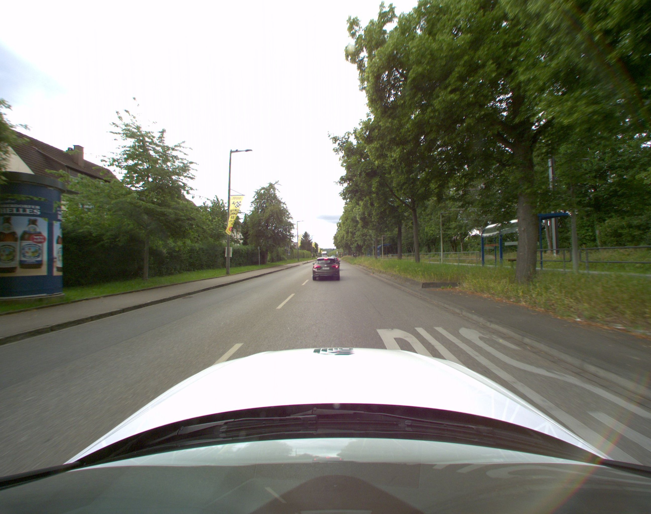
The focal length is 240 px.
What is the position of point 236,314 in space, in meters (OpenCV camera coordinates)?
(-2.65, 1.65, 6.90)

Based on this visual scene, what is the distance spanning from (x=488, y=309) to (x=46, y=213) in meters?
13.7

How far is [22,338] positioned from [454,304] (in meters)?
10.3

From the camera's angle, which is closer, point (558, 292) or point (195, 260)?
point (558, 292)

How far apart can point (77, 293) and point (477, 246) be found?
40.7 metres

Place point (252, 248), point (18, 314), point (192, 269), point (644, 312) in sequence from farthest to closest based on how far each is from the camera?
1. point (252, 248)
2. point (192, 269)
3. point (18, 314)
4. point (644, 312)

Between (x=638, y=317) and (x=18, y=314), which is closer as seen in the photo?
(x=638, y=317)

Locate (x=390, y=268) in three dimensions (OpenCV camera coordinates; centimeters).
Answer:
(412, 85, 1670)

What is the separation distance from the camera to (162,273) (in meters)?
18.1

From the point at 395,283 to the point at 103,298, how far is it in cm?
1295

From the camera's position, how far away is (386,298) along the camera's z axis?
8.84 meters

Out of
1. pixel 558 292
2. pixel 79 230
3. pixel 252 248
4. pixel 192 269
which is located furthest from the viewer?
pixel 252 248

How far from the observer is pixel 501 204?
360 inches

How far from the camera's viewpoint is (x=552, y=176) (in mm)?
6946

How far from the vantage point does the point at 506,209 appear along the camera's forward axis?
8.80 metres

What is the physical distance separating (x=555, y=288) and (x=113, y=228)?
680 inches

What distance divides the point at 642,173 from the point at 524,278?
18.1 meters

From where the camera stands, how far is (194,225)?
46.9ft

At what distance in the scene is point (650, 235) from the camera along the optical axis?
1644 cm

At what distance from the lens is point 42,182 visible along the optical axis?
7.92 metres

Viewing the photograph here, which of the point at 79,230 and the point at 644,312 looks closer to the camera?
the point at 644,312

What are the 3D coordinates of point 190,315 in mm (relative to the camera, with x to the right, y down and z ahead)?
(-4055, 1710, 7083)

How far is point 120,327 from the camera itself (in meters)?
5.87
